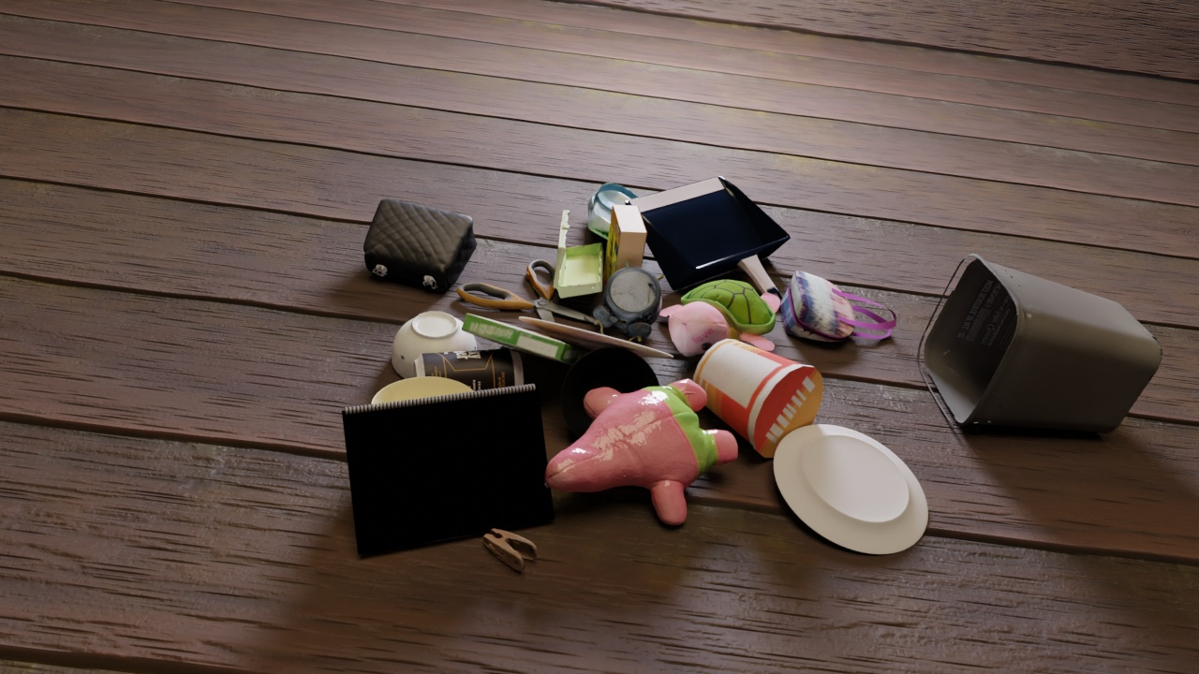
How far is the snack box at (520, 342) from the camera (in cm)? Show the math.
Edges: (463, 322), (578, 356)
Real size ≈ 15.5 cm
Size in the image = √((578 - 463)² + (356 - 322)²) = 120 px
Focal length ≈ 860 px
Distance = focal length · real size / size in the image = 860 · 15.5 / 120 = 111.1 cm
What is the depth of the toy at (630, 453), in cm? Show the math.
Edges: (552, 458), (738, 456)
Real size ≈ 21.0 cm
Size in the image = √((738 - 552)² + (458 - 456)²) = 186 px
Distance = focal length · real size / size in the image = 860 · 21.0 / 186 = 97.1 cm
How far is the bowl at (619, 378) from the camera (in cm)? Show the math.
Edges: (563, 416), (646, 361)
Real size ≈ 12.4 cm
Size in the image = √((646 - 563)² + (416 - 361)²) = 100 px
Distance = focal length · real size / size in the image = 860 · 12.4 / 100 = 106.6 cm
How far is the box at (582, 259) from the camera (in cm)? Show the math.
Edges: (568, 210), (562, 298)
Real size ≈ 13.7 cm
Size in the image = √((568 - 562)² + (298 - 210)²) = 88 px
Distance = focal length · real size / size in the image = 860 · 13.7 / 88 = 133.9 cm
